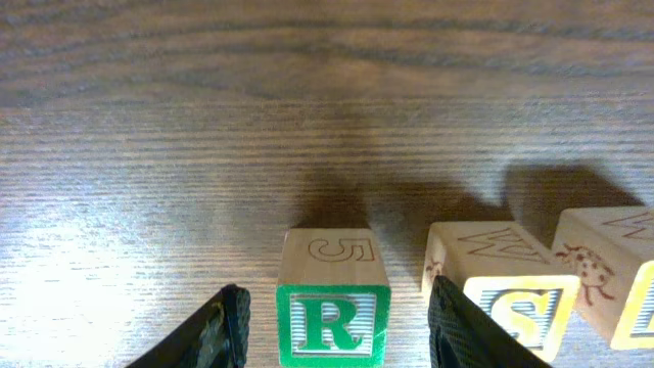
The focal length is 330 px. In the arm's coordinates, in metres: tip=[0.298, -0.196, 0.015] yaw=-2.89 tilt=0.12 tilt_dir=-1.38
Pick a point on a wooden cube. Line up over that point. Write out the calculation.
Wooden cube: at (332, 285)
Where the gripper would land: (324, 301)
Offset right in the image: about 0.002 m
Offset up in the image: about 0.011 m
Image right, in the arm's axes = (cos(yaw), sin(yaw)) = (cos(-2.89), sin(-2.89)) = (-0.969, -0.249)
Image up, in the arm's axes = (-sin(yaw), cos(yaw)) = (0.249, -0.969)
Move = offset right * image right + offset up * image up = 0.002 * (-0.969, -0.249) + 0.011 * (0.249, -0.969) = (0.001, -0.011) m
Goal = tip + move = (0.298, -0.196) + (0.001, -0.011) = (0.299, -0.207) m
Length of the move = sqrt(0.001^2 + (-0.011)^2) = 0.011 m
Already lined up (within 0.02 m)? 0.011 < 0.02, so yes
